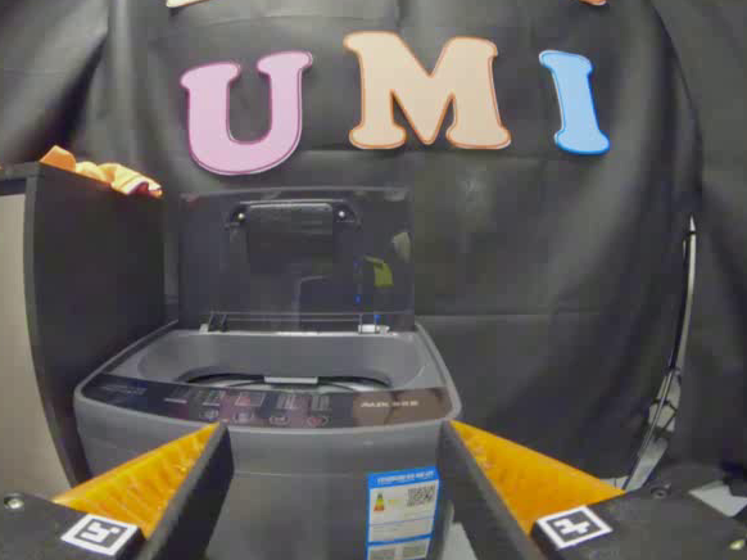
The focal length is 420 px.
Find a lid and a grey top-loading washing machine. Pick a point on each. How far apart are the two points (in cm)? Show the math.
Lid: at (295, 253), depth ≈ 59.0 cm
Grey top-loading washing machine: at (295, 356), depth ≈ 56.7 cm
Gap across the image ≈ 16.4 cm
Depth gap = 59.0 − 56.7 = 2.3 cm
Straight-line distance = √(gap across the image² + depth gap²) = √(16.4² + 2.3²) = 16.6 cm
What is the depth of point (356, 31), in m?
0.817
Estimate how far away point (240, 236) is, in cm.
59.1
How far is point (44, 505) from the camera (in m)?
0.061
